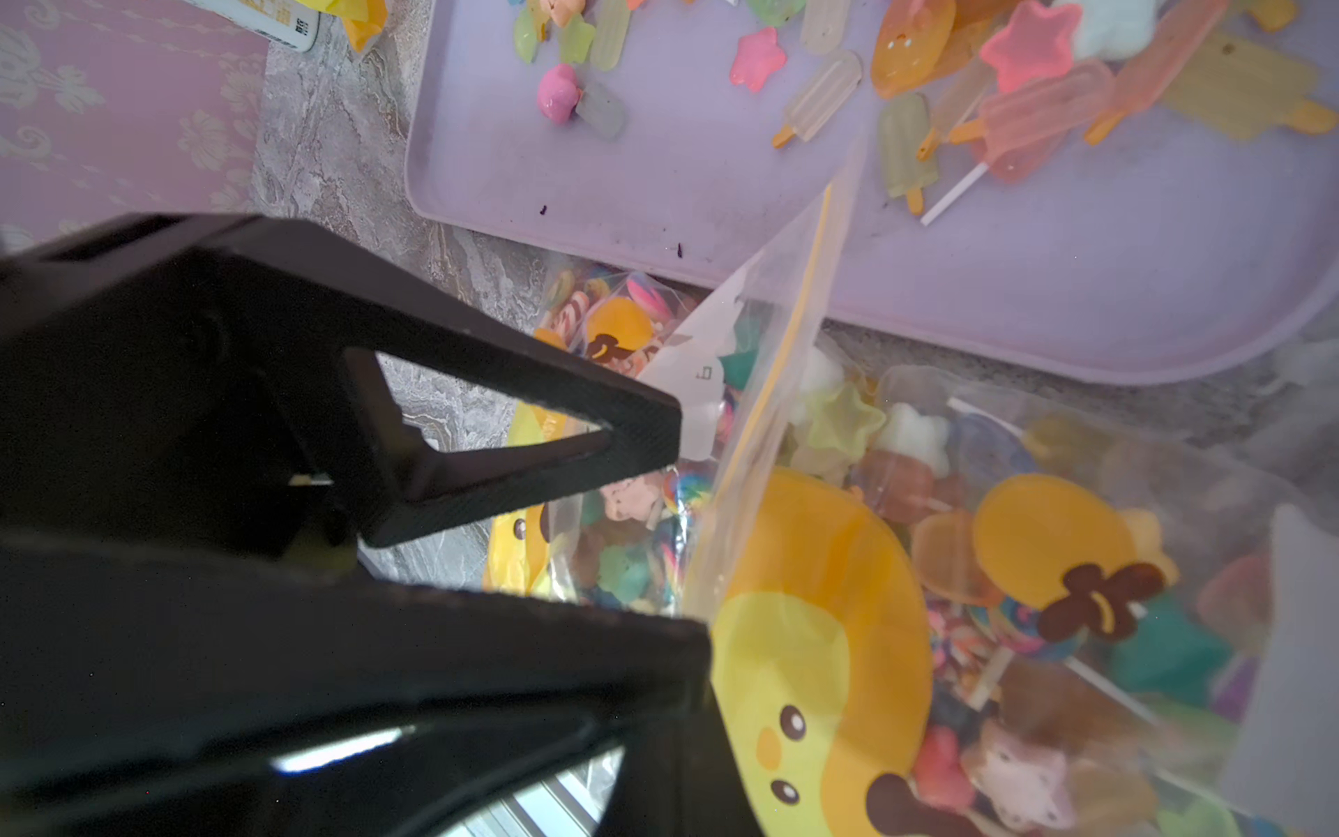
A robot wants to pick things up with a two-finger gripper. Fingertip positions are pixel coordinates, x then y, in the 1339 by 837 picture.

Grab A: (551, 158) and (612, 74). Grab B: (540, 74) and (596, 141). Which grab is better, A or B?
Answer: B

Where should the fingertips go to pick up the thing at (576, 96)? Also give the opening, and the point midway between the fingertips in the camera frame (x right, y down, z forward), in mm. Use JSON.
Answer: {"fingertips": [[541, 142], [598, 53]], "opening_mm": 47, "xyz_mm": [-49, -141, 228]}

